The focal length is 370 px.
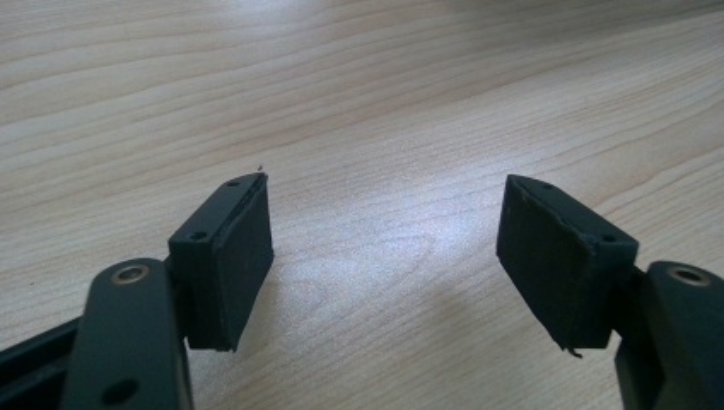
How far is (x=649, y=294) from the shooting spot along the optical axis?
2.45 inches

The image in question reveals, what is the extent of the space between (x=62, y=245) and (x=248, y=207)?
72 mm

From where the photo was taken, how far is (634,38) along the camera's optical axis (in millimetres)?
201

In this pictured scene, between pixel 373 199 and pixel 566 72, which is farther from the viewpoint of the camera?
pixel 566 72

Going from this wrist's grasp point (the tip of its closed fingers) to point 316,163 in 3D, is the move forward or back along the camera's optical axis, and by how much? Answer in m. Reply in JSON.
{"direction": "forward", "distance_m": 0.029}

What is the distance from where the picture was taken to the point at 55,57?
14.6cm

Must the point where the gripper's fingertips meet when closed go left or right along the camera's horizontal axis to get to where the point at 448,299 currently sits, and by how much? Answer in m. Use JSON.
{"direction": "right", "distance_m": 0.023}

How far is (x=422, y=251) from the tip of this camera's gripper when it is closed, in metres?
0.031

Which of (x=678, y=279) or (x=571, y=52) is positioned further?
(x=571, y=52)

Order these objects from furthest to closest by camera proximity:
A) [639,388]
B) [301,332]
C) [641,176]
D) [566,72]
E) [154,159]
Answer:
[566,72], [641,176], [154,159], [301,332], [639,388]

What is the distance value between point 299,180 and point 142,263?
6.8 centimetres

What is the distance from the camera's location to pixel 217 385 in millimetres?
99

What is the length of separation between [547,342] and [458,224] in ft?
0.151

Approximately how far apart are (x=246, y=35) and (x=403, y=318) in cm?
13.8

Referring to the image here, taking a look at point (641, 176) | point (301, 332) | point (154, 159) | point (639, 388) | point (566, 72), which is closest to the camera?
point (639, 388)

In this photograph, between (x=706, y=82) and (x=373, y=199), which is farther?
(x=706, y=82)

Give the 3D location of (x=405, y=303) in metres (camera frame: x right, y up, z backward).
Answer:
(0.014, -0.031, -0.116)

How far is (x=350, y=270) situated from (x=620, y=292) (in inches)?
2.85

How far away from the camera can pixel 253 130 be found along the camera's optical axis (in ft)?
0.461

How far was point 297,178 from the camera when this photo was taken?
0.133 m

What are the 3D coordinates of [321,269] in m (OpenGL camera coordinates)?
(-0.013, -0.020, -0.118)

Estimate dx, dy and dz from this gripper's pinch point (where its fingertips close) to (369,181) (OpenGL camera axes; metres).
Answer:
(-0.002, 0.004, -0.028)

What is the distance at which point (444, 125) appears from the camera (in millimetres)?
153

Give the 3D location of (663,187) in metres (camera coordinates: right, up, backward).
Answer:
(0.124, 0.008, -0.152)

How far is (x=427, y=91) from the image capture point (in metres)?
0.162

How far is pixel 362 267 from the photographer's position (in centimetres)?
12.0

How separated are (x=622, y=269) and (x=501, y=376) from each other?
0.056 meters
